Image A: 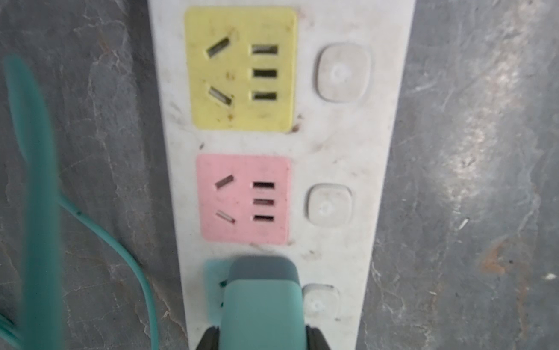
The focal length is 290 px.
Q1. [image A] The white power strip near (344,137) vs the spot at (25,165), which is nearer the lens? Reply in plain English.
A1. The white power strip near (344,137), by the look of it.

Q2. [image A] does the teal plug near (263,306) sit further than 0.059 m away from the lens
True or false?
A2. true

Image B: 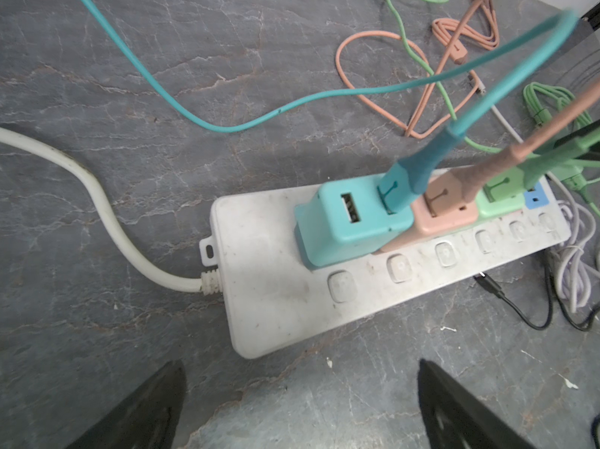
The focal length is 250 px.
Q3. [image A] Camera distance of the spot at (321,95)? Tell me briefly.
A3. Approximately 0.090 m.

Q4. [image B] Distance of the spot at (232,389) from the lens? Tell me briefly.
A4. Approximately 0.137 m.

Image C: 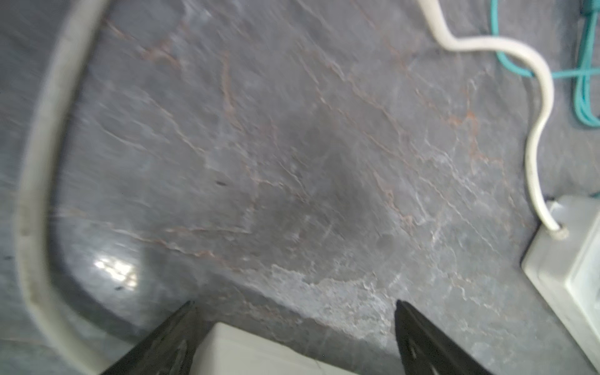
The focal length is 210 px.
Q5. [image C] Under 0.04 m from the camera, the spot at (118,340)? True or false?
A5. false

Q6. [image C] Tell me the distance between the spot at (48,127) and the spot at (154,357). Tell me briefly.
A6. 0.083 m

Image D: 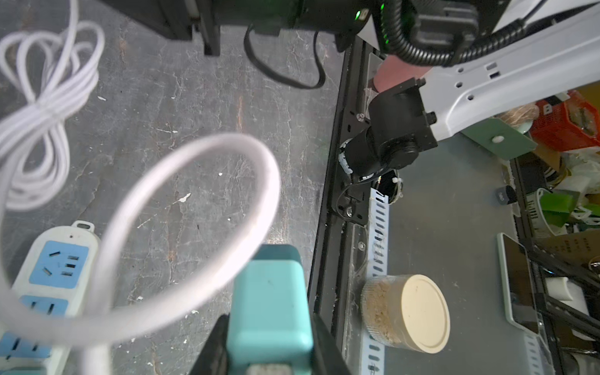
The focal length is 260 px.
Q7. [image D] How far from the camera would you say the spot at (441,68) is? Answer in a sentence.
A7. I'd estimate 0.307 m.

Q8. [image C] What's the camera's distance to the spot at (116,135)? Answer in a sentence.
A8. The depth is 0.081 m.

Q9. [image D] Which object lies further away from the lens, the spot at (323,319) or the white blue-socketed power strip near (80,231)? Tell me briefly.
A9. the spot at (323,319)

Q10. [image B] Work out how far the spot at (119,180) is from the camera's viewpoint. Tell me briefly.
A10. Roughly 0.148 m from the viewpoint.

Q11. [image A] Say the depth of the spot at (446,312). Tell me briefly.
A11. 0.158 m, roughly.

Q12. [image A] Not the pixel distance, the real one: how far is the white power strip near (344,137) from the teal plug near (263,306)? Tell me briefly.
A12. ~0.057 m

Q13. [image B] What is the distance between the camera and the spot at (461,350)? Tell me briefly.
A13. 0.190 m from the camera.

